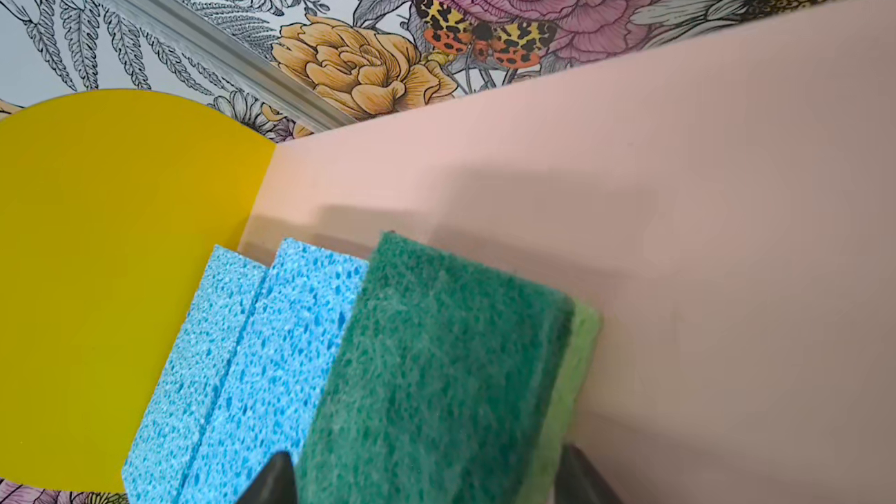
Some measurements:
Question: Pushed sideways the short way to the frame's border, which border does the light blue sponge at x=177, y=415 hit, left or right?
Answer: left

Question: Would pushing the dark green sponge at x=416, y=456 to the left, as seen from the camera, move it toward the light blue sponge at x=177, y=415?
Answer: yes

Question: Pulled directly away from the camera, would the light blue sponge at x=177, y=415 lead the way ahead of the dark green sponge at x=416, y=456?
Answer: yes

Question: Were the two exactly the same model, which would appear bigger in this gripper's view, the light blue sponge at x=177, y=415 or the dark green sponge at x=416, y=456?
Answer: the dark green sponge

